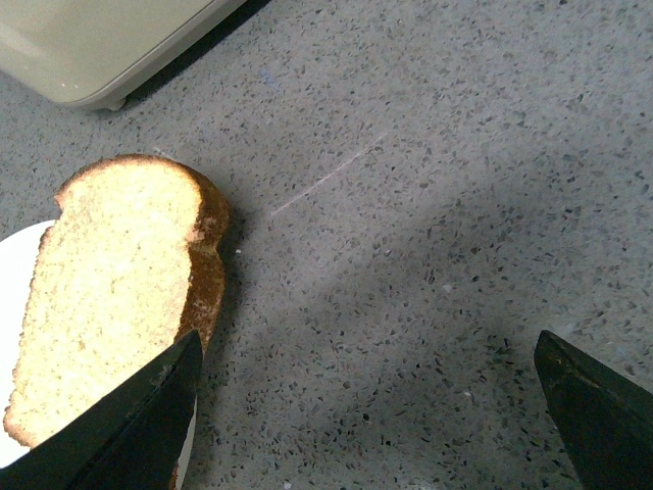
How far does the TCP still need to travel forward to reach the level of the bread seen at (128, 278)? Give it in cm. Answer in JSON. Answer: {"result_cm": 6}
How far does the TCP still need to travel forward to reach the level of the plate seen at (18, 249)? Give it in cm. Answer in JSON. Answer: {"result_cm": 11}
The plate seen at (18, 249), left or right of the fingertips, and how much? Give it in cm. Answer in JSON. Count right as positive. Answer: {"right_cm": -17}
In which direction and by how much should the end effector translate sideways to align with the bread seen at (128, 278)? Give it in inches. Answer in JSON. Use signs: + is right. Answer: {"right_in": -3}
